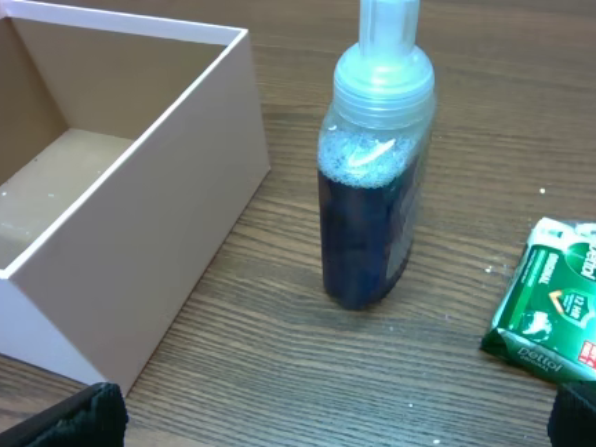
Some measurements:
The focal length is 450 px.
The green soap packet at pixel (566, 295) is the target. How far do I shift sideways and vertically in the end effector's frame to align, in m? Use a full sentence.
The sideways and vertical offset from the gripper's axis to the green soap packet at pixel (566, 295) is 0.118 meters to the right and 0.045 meters down.

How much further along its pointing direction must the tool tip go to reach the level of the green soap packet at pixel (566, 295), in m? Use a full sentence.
The axial distance from the jaws to the green soap packet at pixel (566, 295) is 0.123 meters.

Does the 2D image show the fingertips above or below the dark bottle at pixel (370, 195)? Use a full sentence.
In the 2D image, the fingertips are below the dark bottle at pixel (370, 195).

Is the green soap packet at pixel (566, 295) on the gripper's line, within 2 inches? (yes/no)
no

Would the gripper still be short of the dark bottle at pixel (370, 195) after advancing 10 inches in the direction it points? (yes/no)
no

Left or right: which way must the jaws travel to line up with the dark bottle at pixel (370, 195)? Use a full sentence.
Horizontally, the dark bottle at pixel (370, 195) is offset from the gripper to the right.

